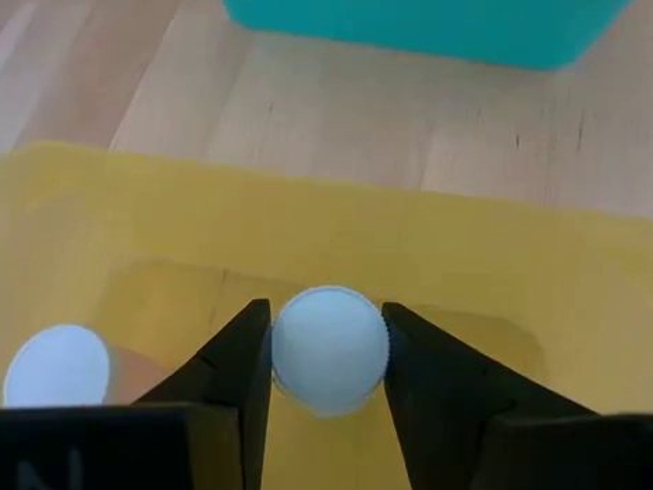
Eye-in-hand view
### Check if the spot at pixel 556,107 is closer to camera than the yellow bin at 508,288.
Nope.

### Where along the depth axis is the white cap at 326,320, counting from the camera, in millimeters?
101

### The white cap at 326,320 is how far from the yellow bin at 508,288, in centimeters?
7.3

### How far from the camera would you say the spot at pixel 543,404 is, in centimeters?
6.4

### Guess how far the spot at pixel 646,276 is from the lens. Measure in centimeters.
11.1

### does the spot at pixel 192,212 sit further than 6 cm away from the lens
Yep.

